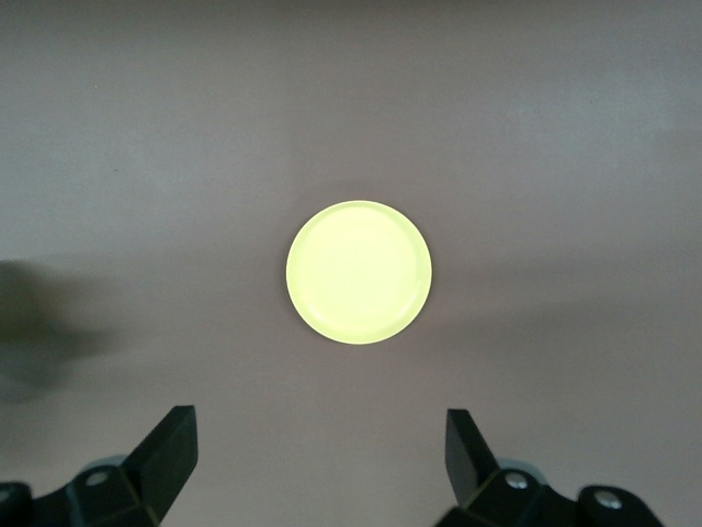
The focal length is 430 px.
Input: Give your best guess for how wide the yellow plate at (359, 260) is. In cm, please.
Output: Somewhere near 18.5 cm.
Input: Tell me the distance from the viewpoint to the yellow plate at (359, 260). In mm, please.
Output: Estimated at 546 mm.
